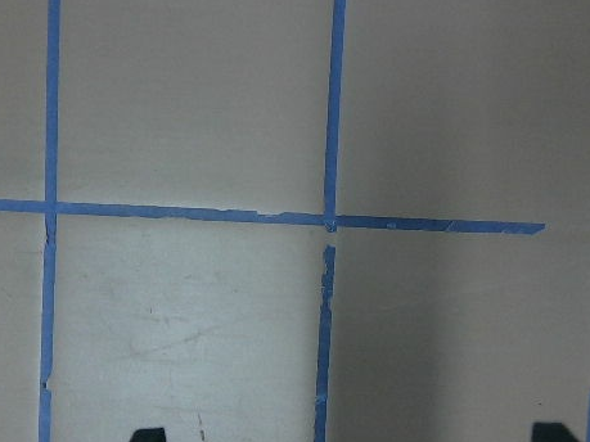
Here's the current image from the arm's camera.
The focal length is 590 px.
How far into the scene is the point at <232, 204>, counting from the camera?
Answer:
51.3 cm.
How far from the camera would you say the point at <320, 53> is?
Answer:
50.5 cm.
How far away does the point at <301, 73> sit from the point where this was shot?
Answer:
50.6 cm.
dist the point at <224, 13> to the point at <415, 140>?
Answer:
19.5 cm.
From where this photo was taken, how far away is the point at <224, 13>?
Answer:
50.3 cm.
